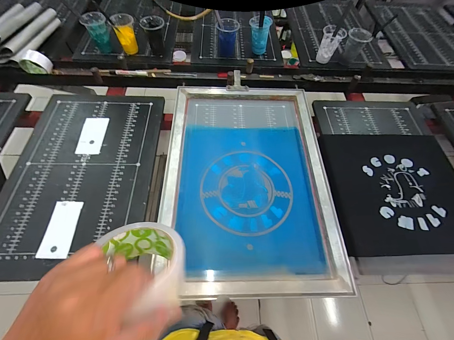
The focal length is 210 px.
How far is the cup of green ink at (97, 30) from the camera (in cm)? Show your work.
Edge pixels: (84, 13), (111, 52)
Actual size: about 18.9 cm
Size in the image = sqrt((111 - 84)^2 + (52 - 13)^2) = 47 px
Depth = focal length * actual size / size in the image = 210 * 18.9 / 47 = 84.4 cm
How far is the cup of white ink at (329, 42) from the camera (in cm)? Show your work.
Edge pixels: (342, 27), (317, 62)
Actual size: about 17.8 cm
Size in the image = sqrt((342 - 317)^2 + (62 - 27)^2) = 43 px
Depth = focal length * actual size / size in the image = 210 * 17.8 / 43 = 86.9 cm
